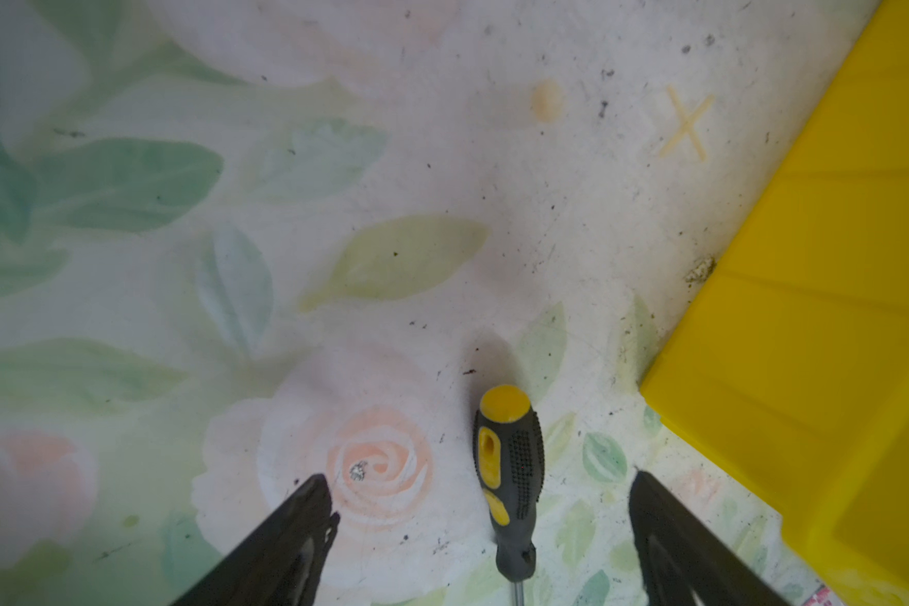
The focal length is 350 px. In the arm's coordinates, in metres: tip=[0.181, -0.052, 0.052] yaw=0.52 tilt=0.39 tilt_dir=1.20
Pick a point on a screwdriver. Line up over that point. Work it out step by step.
Screwdriver: at (510, 465)
Spot straight below the gripper: (445, 412)
Error right in the picture ≈ 0.016 m
Error up in the picture ≈ -0.009 m
Picture right, in the arm's axes = (cos(yaw), sin(yaw)) = (cos(0.52), sin(0.52)) = (0.868, 0.497)
Picture up, in the arm's axes = (-sin(yaw), cos(yaw)) = (-0.497, 0.868)
Move = error right × picture right + error up × picture up = 0.016 × (0.868, 0.497) + (-0.009) × (-0.497, 0.868) = (0.018, 0.000) m
New position = tip + move = (0.181, -0.052) + (0.018, 0.000) = (0.199, -0.052) m
Length of the move = √(0.018² + 0.000²) = 0.018 m
Already lined up (within 0.02 m)? 0.018 < 0.02, so yes
